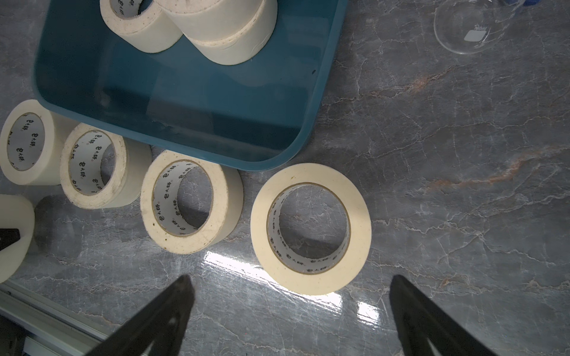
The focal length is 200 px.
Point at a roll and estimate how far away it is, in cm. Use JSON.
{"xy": [177, 236], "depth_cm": 22.3}
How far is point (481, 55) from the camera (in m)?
0.196
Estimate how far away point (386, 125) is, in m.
0.212
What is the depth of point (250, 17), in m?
0.209
